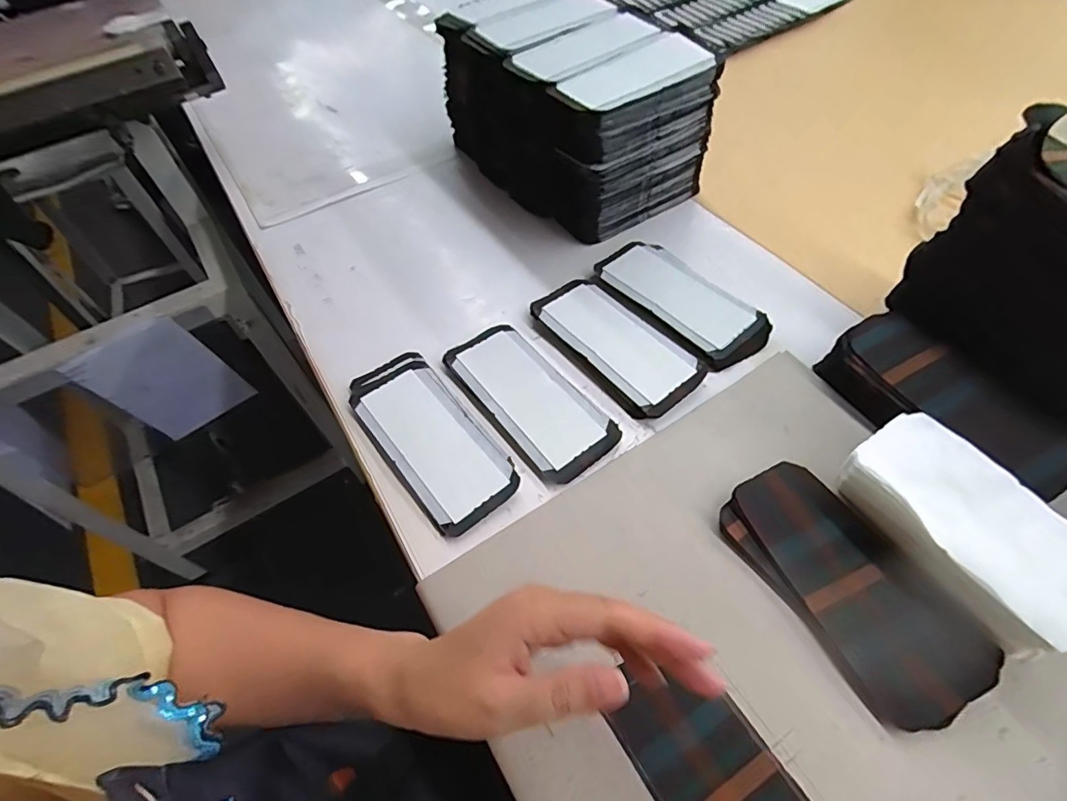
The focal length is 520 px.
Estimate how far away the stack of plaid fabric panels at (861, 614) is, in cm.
34.7
